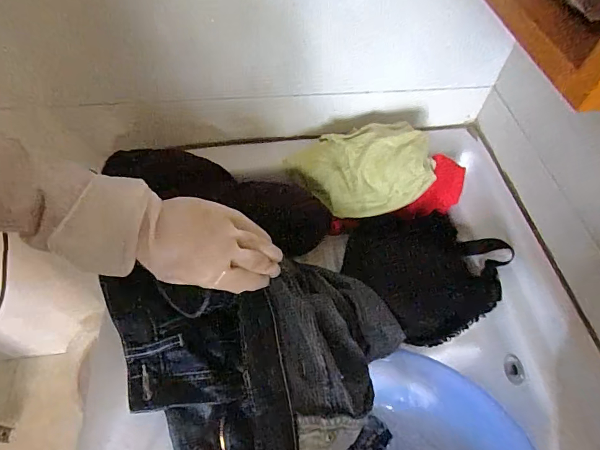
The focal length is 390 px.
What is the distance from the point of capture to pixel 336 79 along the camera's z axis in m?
0.505

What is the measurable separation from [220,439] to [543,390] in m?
0.353

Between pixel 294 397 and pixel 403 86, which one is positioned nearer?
pixel 294 397

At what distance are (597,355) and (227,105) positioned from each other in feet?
1.689

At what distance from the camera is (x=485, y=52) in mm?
488

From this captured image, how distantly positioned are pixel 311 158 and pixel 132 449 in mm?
377

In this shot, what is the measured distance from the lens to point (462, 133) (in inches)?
22.44

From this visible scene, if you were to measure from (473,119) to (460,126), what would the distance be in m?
0.019

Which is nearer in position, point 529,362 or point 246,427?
point 246,427

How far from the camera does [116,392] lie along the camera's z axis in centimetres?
38.1

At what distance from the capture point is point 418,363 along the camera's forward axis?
433 millimetres

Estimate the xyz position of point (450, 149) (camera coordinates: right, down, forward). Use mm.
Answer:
(218, -109, 561)

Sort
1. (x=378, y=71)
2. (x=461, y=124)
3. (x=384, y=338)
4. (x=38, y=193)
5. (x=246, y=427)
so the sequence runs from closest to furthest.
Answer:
(x=38, y=193) < (x=246, y=427) < (x=384, y=338) < (x=378, y=71) < (x=461, y=124)

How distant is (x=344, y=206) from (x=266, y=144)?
0.477 feet

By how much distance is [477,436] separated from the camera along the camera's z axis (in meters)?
0.441

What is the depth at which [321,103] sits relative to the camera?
20.80 inches

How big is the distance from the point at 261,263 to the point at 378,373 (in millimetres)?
212

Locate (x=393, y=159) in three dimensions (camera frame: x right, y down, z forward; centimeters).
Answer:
(11.9, -8.4, 49.7)

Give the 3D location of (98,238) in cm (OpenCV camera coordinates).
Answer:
(-15.3, 1.0, 29.7)

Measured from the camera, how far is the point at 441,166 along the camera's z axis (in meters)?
0.525

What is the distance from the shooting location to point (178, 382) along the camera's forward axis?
15.34 inches

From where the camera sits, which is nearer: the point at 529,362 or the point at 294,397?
the point at 294,397

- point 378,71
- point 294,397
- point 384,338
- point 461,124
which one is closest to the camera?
point 294,397
